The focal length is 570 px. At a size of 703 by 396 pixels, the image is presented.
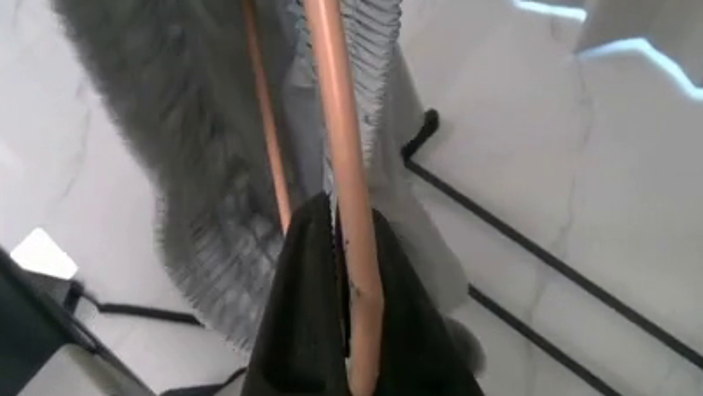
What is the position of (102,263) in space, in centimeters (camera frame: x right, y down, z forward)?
(-53.6, 14.0, 115.6)

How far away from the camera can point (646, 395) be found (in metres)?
1.007

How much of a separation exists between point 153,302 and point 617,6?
1110 millimetres

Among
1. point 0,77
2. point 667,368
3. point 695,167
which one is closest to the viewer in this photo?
point 667,368

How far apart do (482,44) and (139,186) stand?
845 millimetres

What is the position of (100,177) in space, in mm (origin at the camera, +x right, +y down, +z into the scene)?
(-577, -48, 1246)

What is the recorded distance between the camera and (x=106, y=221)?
1.198m

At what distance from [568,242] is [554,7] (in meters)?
0.560

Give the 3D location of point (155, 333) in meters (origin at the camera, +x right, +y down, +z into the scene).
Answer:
(-0.396, 0.273, 1.087)

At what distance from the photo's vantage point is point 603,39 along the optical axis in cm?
128.3

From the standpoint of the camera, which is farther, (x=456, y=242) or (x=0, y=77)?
(x=0, y=77)

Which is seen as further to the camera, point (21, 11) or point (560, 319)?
point (21, 11)

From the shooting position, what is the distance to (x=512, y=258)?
1123 mm

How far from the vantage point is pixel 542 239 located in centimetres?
114.1

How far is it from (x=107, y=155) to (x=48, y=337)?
1.001m

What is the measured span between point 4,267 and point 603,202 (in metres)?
1.082

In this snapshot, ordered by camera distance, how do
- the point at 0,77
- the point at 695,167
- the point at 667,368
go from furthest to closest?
the point at 0,77, the point at 695,167, the point at 667,368

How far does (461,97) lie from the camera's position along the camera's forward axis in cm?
129.4

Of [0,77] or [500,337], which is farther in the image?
[0,77]

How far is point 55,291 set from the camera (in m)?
1.087

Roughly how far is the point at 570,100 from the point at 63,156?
114.5 cm

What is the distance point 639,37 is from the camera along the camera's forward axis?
50.22 inches

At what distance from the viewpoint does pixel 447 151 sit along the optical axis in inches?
48.74
